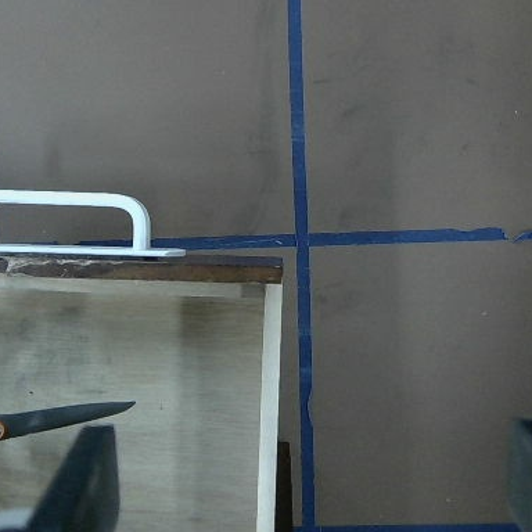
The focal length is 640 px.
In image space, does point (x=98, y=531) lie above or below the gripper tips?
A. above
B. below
B
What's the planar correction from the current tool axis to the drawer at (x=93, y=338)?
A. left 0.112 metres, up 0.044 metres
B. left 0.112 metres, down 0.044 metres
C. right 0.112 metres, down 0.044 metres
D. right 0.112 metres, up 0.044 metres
B
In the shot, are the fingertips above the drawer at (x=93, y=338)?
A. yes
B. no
B
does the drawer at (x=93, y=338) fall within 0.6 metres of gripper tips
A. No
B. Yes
B
